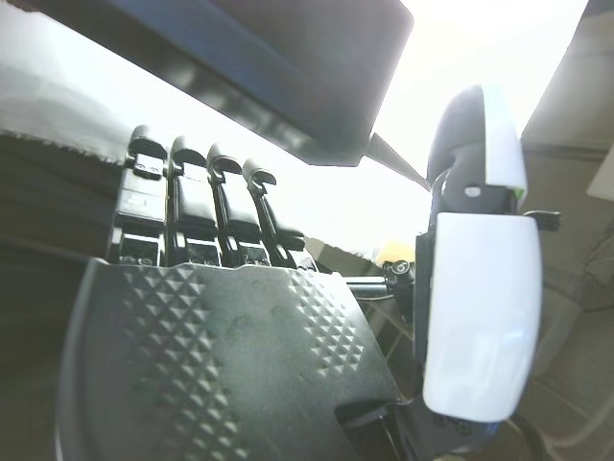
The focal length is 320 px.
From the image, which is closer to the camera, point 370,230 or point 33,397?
point 33,397

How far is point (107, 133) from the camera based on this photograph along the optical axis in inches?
14.77

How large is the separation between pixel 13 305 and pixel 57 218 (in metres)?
0.17

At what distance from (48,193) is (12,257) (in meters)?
0.16

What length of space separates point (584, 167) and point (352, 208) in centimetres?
173.8

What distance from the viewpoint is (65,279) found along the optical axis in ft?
1.70

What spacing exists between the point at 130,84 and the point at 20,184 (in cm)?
36.3

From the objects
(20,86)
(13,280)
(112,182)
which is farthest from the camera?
(112,182)

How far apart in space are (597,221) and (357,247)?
1.72m

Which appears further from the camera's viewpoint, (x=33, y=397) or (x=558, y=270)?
(x=558, y=270)

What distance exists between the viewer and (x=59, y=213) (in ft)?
1.86

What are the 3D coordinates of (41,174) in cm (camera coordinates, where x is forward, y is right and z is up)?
(58.7, -52.1, 15.0)

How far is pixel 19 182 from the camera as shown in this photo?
1.788ft

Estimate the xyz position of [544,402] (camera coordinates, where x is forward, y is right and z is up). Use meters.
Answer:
(1.673, 1.224, -0.804)

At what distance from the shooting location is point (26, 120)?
0.33m

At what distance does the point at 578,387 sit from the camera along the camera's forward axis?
1608 millimetres

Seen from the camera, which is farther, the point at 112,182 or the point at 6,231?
the point at 112,182

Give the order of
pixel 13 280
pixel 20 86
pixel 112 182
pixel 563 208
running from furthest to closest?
1. pixel 563 208
2. pixel 112 182
3. pixel 13 280
4. pixel 20 86

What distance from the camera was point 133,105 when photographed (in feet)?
1.23

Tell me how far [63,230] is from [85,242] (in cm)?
4.0

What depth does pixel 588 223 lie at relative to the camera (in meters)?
1.63

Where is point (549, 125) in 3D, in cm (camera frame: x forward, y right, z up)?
(170.3, 127.0, 69.9)

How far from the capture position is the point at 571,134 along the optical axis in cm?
164.1
